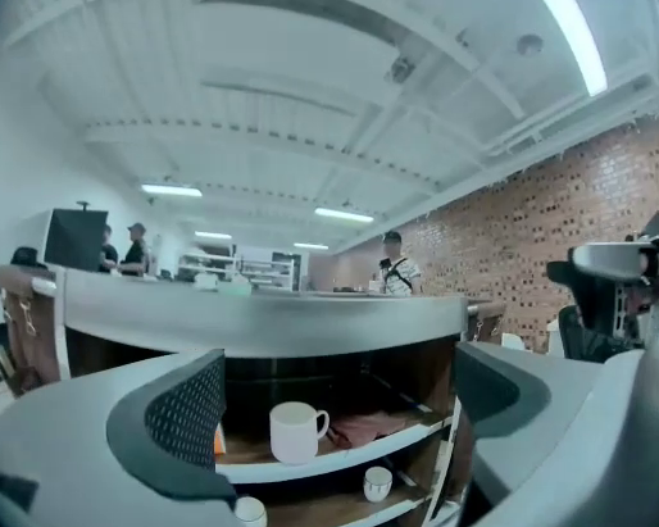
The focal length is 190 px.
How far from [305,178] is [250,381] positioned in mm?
3285

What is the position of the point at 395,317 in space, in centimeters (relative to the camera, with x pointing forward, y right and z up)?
(30.9, 11.0, -9.2)

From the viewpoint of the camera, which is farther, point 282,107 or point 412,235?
point 412,235

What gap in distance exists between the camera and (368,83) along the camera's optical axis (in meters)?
1.108

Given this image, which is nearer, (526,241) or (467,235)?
(526,241)

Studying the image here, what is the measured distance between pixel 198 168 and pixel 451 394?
4099mm

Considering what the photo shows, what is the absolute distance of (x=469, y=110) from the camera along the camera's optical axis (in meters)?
1.383

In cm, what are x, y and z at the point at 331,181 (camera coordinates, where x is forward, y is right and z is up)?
(329.2, 1.9, 146.9)

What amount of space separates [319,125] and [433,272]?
2.822 metres

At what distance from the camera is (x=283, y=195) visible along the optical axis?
13.007 feet

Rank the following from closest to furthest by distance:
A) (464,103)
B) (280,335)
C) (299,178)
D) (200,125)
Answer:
(280,335) < (464,103) < (200,125) < (299,178)

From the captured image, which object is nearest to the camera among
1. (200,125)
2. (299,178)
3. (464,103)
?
(464,103)

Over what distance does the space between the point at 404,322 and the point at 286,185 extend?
3.690 m

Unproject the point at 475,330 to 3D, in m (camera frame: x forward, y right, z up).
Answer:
(0.399, 0.362, -0.174)

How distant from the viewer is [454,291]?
2581 mm

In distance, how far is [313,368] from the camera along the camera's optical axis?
0.668m

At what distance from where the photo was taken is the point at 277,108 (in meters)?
1.731

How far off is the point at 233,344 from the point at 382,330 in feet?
0.725

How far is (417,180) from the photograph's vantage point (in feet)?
9.473

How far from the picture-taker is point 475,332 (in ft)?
1.313

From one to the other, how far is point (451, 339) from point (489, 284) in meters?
2.459

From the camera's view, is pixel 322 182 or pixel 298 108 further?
pixel 322 182

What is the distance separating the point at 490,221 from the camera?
81.27 inches
